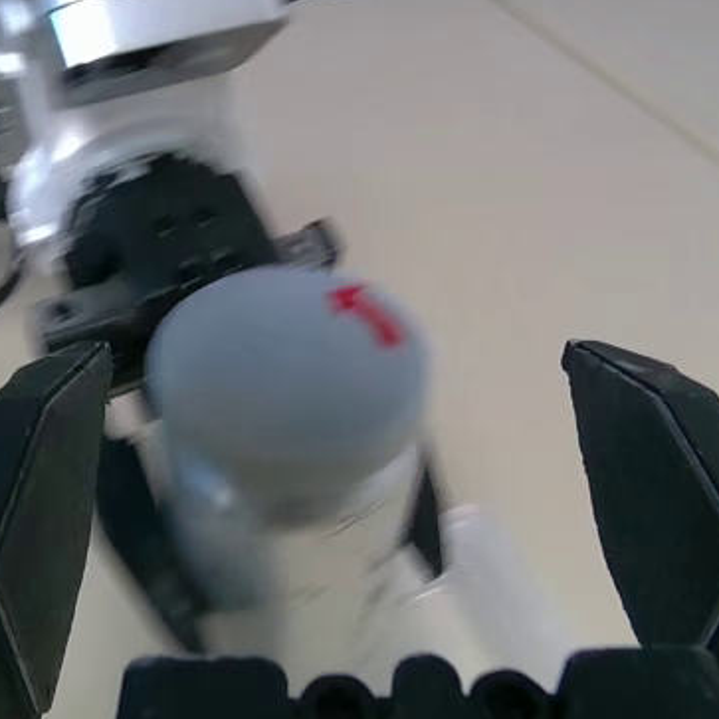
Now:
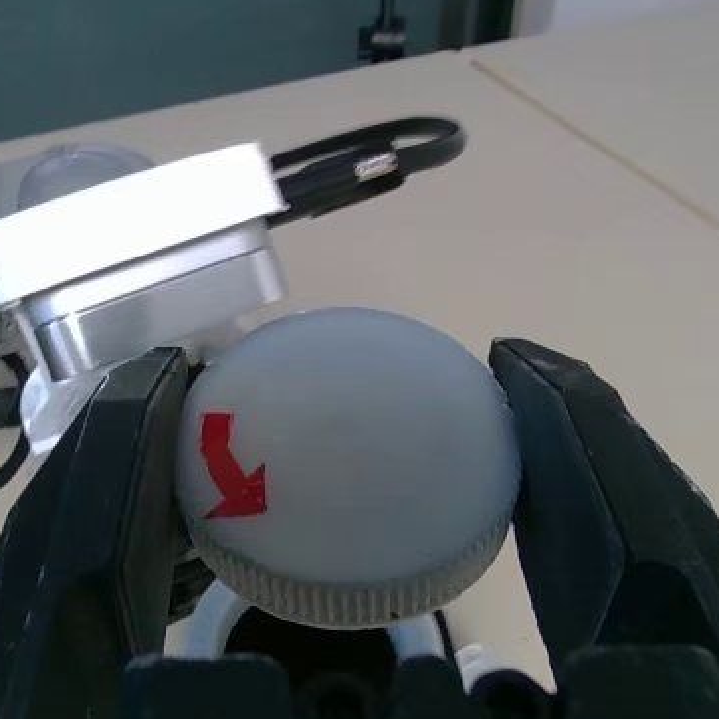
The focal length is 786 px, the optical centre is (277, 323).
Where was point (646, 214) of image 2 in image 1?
[646, 146]
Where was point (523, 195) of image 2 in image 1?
[525, 119]
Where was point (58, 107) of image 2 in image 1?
hidden
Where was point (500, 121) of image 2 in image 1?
[507, 48]
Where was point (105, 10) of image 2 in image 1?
out of view
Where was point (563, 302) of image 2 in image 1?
[557, 222]
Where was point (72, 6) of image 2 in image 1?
out of view
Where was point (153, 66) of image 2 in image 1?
out of view
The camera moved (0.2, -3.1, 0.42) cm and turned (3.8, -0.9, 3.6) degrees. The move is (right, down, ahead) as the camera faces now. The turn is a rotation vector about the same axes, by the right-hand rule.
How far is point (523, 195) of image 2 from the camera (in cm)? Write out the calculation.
In image 1: (525, 119)
Lens distortion: small
With the camera's turn undone = (525, 119) rotated by (-3.8, 0.9, -3.6) degrees = (523, 158)
Disparity in y = 158 - 195 = -37 px
Pixels from centre = 158 - 323 = -165 px
Depth = (focal length * move down - pixels from centre * move ahead) / disparity = (786 * (-3.1) - (-165) * 0.42) / (-37) = (-2436.6 - (-69.3)) / (-37) = -2367.3 / (-37) = 64.0 cm
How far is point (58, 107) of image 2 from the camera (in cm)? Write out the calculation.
In image 1: hidden, so can't triangulate
Estimated depth ~ 143.8 cm
